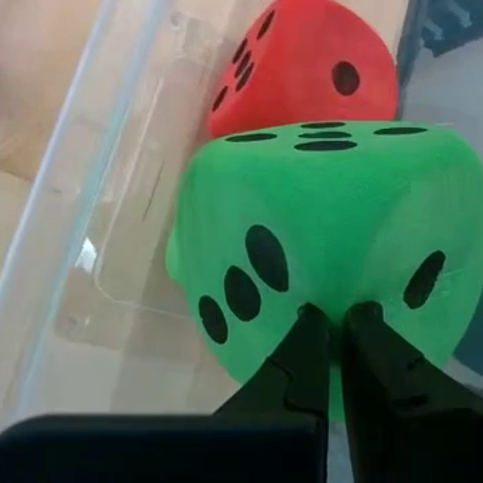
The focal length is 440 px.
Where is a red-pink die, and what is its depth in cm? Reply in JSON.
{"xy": [315, 67], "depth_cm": 21.7}
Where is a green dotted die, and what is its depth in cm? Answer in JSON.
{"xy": [329, 216], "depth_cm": 10.4}
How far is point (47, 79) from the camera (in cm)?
22.1
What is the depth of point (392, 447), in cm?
5.8
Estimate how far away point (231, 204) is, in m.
0.124
